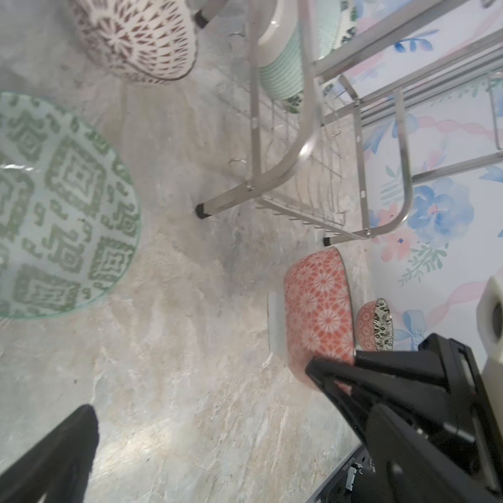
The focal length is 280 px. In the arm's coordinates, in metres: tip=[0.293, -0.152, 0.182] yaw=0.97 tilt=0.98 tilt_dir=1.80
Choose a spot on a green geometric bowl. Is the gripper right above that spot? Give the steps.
Green geometric bowl: pixel (10, 204)
Spot straight below the gripper: (69, 365)
Offset right in the picture ≈ -0.049 m
Offset up in the picture ≈ 0.102 m
Picture right, in the arm's axes = (cos(yaw), sin(yaw)) = (cos(0.97), sin(0.97)) = (0.565, 0.825)
Picture up, in the arm's axes = (-sin(yaw), cos(yaw)) = (-0.825, 0.565)
Move = offset right * picture right + offset up * picture up = -0.049 * (0.565, 0.825) + 0.102 * (-0.825, 0.565) = (-0.112, 0.017) m
Target = tip + move = (0.293, -0.152) + (-0.112, 0.017) = (0.181, -0.135) m
Distance to move = sqrt((-0.112)^2 + 0.017^2) = 0.113 m
Lined up (within 0.02 m)? 0.113 >= 0.02, so no
